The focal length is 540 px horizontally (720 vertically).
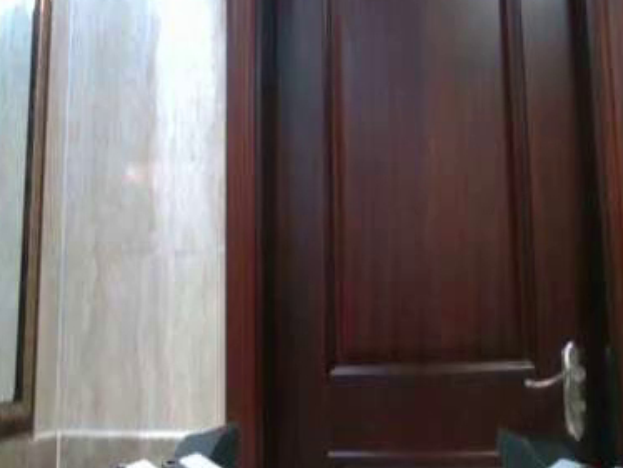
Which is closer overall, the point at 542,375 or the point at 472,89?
the point at 542,375

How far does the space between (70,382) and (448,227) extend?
0.845 meters

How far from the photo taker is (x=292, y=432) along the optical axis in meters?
1.162

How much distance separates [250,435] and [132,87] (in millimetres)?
639

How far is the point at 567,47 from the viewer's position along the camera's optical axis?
3.788 feet

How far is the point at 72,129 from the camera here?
125.5 cm

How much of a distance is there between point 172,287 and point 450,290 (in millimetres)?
590

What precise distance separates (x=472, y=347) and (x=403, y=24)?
22.46 inches

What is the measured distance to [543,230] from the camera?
43.86 inches

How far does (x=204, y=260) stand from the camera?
3.766 feet

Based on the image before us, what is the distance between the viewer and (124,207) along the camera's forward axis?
120.3 cm

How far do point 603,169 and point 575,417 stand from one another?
37.3 centimetres

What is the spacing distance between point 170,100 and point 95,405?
0.515m

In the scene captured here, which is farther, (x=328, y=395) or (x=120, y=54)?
(x=120, y=54)

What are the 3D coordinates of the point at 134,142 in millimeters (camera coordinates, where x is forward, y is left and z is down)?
(1222, 388, -151)

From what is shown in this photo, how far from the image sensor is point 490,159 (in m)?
1.160

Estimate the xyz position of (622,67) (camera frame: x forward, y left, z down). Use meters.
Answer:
(1.022, -0.608, -0.244)

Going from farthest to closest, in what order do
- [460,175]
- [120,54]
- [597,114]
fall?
[120,54] > [460,175] > [597,114]

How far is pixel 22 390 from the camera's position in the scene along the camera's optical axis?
1.035 meters

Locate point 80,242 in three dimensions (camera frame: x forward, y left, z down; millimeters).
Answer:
(1210, 501, 15)

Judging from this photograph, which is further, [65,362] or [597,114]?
[65,362]

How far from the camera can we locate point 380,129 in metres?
1.221

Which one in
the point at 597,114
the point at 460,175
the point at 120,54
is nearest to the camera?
the point at 597,114
